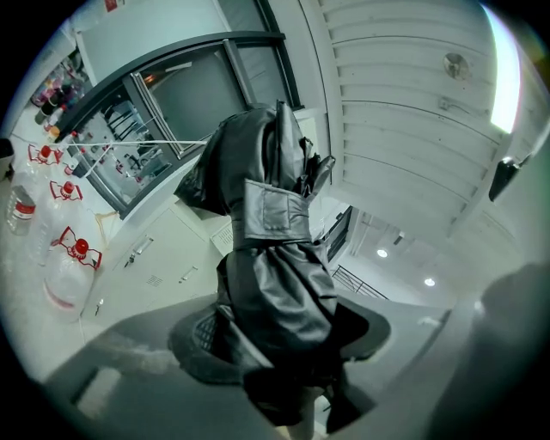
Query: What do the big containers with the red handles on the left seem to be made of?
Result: Clear plastic
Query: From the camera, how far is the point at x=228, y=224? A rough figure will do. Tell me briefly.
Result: Estimated at 63 cm.
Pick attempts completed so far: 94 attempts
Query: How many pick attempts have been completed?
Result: 94 attempts
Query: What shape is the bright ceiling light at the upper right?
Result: A long, slightly curved strip
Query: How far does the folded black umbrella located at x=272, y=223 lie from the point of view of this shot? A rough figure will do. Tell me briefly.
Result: Maybe 8 cm.
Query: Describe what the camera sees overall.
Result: A wide, round-edged view shows a bundled black item with a strap around it, held up close in the middle of a white room. To the left are large clear bottles with red caps and handles, pale cabinets and a dark-framed window. The white ribbed ceiling has a bright strip light and a few small round lights.
